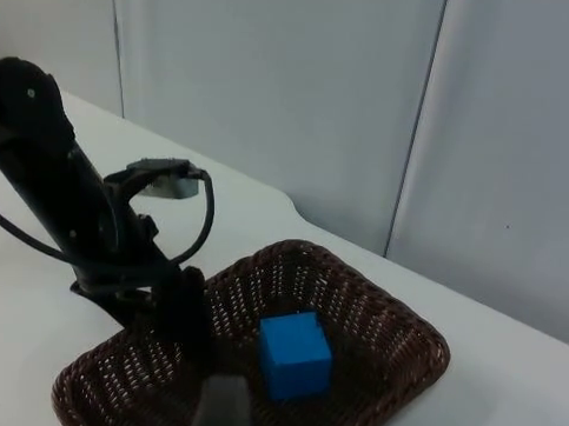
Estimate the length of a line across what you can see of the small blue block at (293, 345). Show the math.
Real size ≈ 6.8 cm
Edge pixels: (289, 316), (301, 396)
Apparent size = √((301 − 289)² + (396 − 316)²) = 81 px
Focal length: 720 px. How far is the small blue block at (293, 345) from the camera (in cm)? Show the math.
Distance = focal length × real size / apparent size = 720 × 6.8 / 81 = 60.4 cm
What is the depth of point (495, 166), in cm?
66.8
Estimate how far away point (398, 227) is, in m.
0.782
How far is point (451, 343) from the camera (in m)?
0.695
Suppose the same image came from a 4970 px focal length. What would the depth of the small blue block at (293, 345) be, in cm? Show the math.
Distance = focal length × real size / apparent size = 4970 × 6.8 / 81 = 417.2 cm
